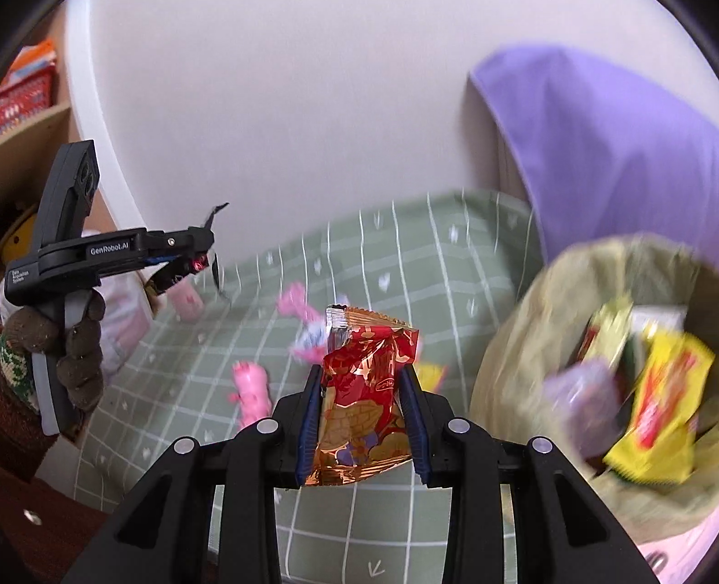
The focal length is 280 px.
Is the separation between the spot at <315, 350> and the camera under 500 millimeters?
Yes.

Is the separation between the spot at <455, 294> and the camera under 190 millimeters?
No.

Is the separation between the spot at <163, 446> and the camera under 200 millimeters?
No.

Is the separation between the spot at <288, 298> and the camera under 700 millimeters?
Yes.

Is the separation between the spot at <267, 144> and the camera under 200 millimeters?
No.

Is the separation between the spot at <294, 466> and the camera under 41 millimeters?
No.

